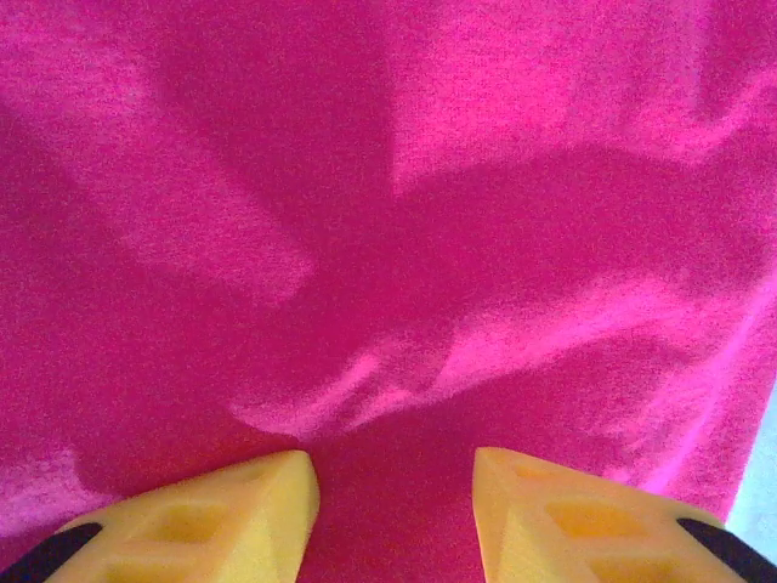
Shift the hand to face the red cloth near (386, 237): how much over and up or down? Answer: That's 0 mm right and 46 mm up.
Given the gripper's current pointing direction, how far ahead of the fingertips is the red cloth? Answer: 7 mm from the fingertips.
